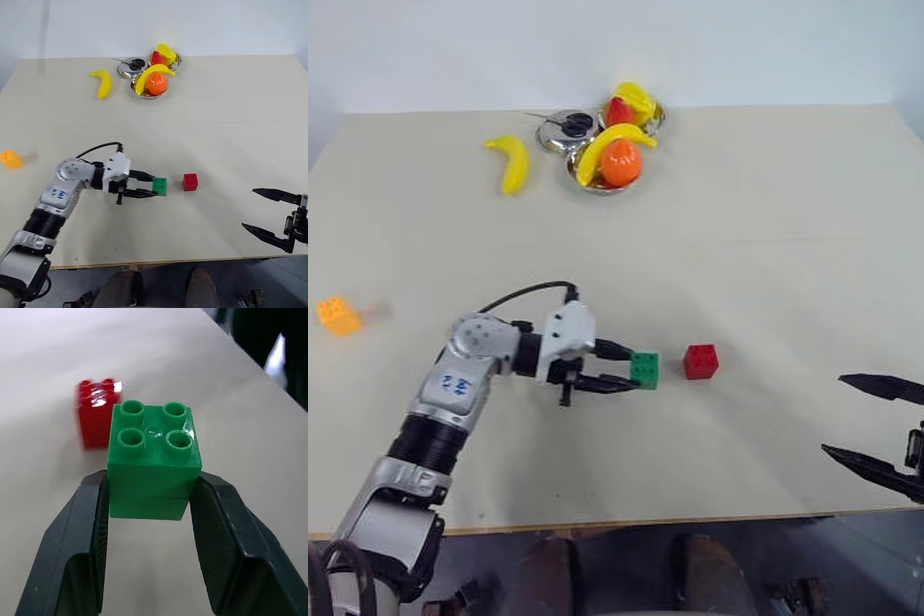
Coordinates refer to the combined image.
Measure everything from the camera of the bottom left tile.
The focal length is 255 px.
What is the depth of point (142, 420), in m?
0.10
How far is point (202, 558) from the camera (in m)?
0.08
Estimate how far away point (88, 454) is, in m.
0.18
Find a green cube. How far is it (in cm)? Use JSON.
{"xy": [153, 459], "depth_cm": 8.8}
